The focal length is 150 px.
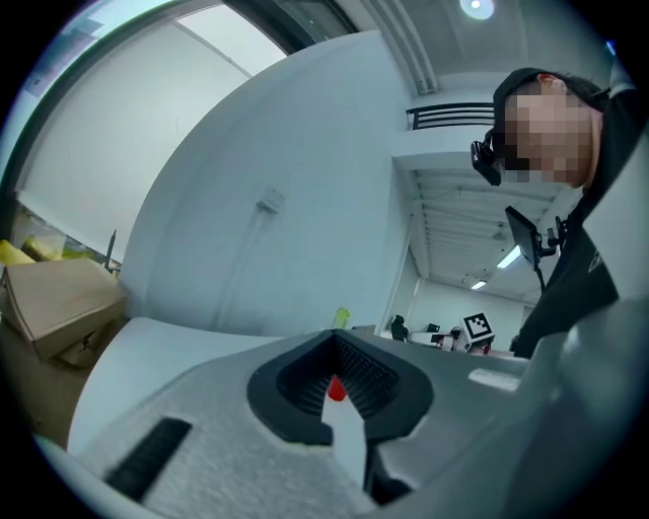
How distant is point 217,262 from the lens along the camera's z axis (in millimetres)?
472

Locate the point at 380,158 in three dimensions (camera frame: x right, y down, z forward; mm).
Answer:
(481, -891, 1180)

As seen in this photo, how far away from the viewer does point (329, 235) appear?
87.1 centimetres

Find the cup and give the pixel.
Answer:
(335, 388)

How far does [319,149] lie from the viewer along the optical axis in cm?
69.9

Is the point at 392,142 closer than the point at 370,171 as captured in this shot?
No

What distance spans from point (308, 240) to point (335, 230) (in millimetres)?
210

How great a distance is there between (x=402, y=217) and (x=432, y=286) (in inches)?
159.98

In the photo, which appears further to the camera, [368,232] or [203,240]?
[368,232]

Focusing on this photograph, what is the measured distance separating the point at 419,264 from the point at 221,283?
4457 mm

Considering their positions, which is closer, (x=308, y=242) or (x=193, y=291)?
(x=193, y=291)

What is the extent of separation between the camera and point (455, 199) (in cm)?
167.8

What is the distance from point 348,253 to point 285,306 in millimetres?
549

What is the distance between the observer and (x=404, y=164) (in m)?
1.355

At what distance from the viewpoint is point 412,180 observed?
5.328 feet

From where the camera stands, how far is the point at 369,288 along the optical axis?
4.670 ft

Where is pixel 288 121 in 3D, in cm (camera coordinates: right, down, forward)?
(-17.0, -61.3, 53.6)

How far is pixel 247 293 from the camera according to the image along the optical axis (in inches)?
22.71
